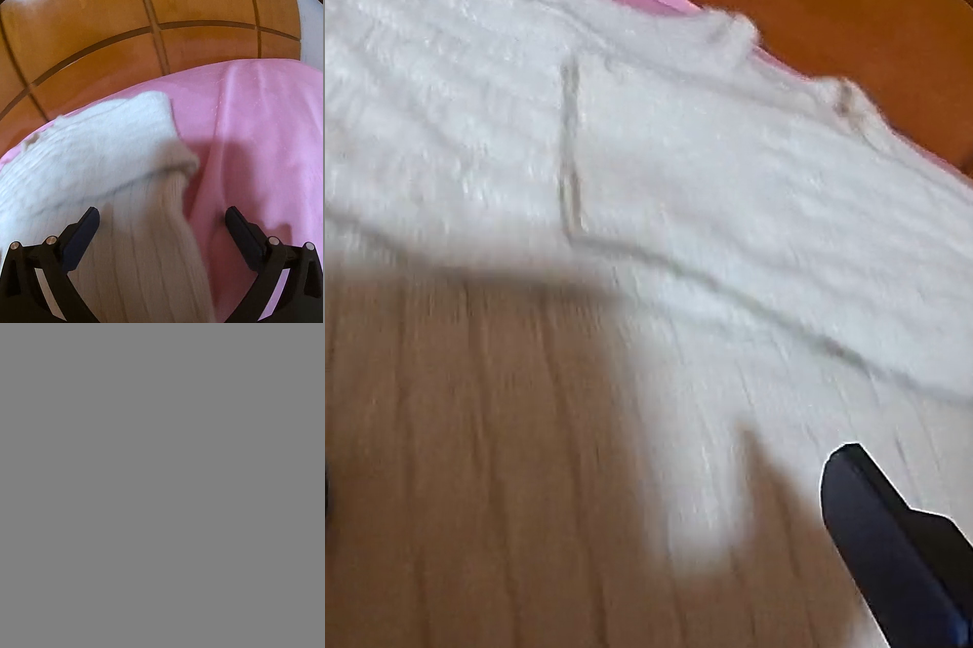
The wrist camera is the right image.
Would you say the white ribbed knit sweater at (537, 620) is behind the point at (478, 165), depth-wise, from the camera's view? No.
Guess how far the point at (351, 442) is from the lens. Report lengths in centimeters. Around 11.6 centimeters.
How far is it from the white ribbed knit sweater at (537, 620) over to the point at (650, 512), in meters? Around 0.039 meters.
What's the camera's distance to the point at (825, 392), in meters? Around 0.197 meters.
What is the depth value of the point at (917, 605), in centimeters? Around 8.2 centimeters.
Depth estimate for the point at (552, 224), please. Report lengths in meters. Around 0.171 meters.
